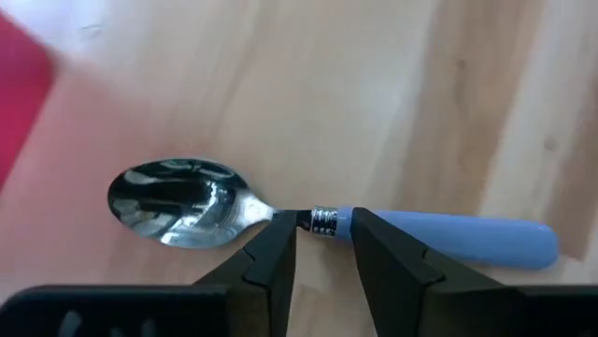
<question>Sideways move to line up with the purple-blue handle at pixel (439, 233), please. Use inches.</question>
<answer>1.5 to the right</answer>
